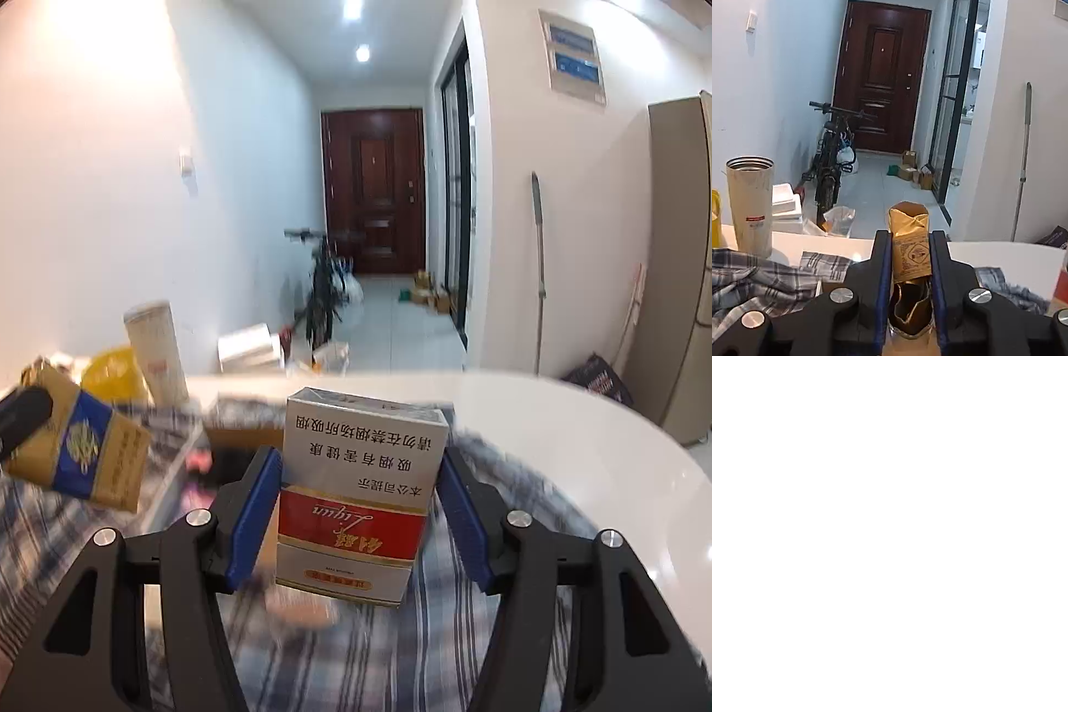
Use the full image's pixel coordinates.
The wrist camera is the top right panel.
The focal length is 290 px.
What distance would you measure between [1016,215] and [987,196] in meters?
0.217

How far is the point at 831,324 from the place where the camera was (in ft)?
0.216

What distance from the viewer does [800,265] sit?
474mm

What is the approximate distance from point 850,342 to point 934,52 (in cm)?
374.7

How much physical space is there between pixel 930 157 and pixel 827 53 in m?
1.681

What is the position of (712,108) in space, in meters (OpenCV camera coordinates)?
(-0.689, -0.254, 0.955)

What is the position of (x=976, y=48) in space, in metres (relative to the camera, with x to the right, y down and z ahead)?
(0.756, -1.148, 2.339)

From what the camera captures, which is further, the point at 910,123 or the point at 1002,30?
the point at 910,123

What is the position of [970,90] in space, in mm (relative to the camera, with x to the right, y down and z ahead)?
(713, -775, 2461)

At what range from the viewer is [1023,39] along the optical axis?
4.506ft

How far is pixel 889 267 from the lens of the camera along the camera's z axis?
0.096 meters

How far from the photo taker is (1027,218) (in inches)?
66.76

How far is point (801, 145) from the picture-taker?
2571mm

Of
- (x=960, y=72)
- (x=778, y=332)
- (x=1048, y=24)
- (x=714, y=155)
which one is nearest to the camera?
(x=778, y=332)

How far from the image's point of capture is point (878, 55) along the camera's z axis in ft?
12.688

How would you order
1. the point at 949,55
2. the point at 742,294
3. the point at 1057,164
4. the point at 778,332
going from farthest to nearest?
the point at 949,55 → the point at 1057,164 → the point at 742,294 → the point at 778,332

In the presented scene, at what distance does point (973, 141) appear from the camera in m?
1.747

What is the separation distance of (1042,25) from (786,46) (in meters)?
1.575

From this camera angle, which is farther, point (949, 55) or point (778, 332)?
point (949, 55)

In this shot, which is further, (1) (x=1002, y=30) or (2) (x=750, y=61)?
(1) (x=1002, y=30)

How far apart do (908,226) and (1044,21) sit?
1.751m

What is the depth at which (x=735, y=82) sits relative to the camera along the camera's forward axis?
1.105 metres

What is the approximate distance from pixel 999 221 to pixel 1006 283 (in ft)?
4.254
